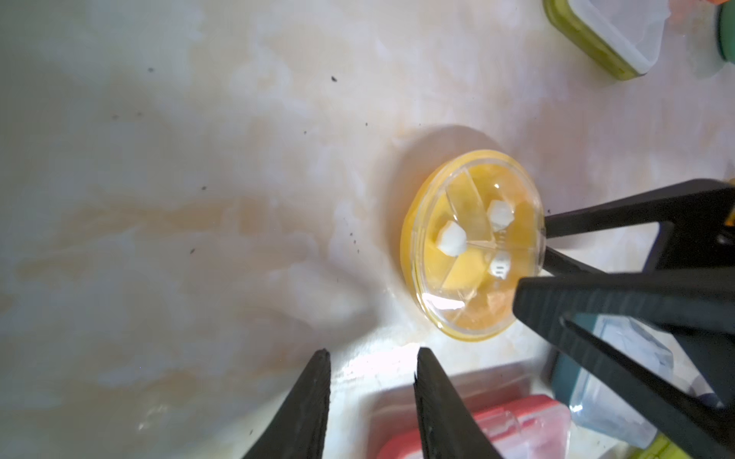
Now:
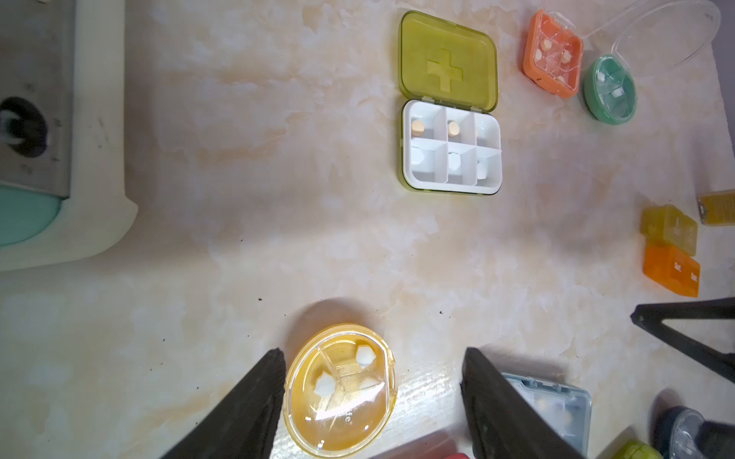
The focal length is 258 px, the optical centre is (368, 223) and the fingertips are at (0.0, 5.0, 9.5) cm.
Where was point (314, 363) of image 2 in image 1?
[437, 213]
